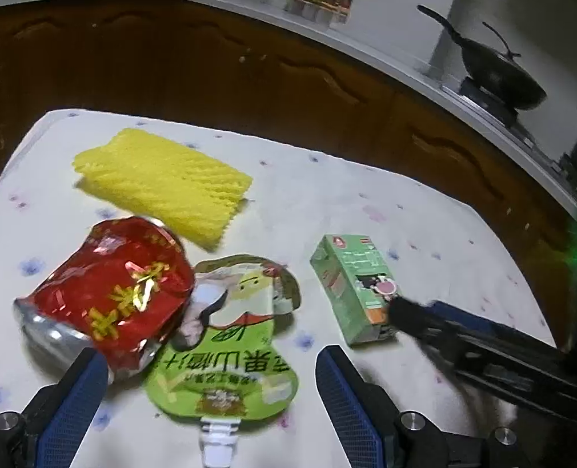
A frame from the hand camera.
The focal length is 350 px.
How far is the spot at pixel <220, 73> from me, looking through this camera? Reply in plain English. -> Judging by eye, the spot at pixel <220, 73> is 110.0 centimetres from the camera.
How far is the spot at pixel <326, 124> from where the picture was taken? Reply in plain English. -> The spot at pixel <326, 124> has a depth from the camera of 99.1 centimetres.
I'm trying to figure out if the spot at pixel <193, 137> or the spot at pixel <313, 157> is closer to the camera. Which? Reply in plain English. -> Looking at the spot at pixel <193, 137> and the spot at pixel <313, 157>, what sits nearer the lens is the spot at pixel <193, 137>.
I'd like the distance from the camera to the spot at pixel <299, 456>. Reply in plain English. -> From the viewpoint of this photo, the spot at pixel <299, 456> is 16.7 centimetres away.
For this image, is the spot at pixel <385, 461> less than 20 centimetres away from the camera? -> Yes.
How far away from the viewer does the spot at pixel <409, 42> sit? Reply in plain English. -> Seen from the camera, the spot at pixel <409, 42> lies at a depth of 101.3 centimetres.
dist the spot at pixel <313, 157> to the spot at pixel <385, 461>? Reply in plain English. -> In the real scene, the spot at pixel <313, 157> and the spot at pixel <385, 461> are separated by 40.5 centimetres, point to point.
